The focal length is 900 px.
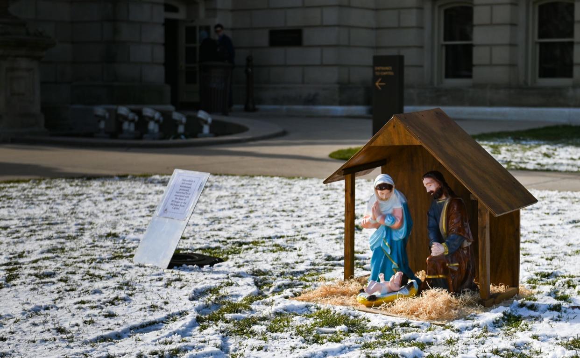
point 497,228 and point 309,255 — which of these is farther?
point 309,255

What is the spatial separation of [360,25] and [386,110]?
10.7 meters

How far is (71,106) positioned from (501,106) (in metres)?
11.1

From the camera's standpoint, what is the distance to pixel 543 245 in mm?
7613

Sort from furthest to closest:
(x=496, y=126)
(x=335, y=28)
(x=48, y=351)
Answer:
(x=335, y=28) → (x=496, y=126) → (x=48, y=351)

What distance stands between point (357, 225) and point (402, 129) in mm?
3373

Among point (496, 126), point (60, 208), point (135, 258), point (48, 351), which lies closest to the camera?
point (48, 351)

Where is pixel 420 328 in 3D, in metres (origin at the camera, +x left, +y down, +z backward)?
(-0.75, 0.86, -5.18)

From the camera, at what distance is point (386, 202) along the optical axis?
5699mm

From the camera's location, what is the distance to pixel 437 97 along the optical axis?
985 inches

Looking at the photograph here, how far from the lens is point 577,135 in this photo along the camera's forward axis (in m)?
18.3

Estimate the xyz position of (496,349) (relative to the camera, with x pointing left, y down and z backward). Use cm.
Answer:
(-108, 90, -474)

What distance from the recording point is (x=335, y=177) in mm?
6078

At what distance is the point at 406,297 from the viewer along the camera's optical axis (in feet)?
18.4

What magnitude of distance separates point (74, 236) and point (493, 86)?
1754cm

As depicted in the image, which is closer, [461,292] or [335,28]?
[461,292]

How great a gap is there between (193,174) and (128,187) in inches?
182

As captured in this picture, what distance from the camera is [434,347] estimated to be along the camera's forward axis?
482 cm

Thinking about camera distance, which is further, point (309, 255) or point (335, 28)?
point (335, 28)

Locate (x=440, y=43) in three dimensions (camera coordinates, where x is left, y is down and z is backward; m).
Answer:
(-4.25, -3.83, -25.53)

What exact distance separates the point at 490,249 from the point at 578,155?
917cm

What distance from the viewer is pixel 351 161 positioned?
231 inches

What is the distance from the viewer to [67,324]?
535 centimetres
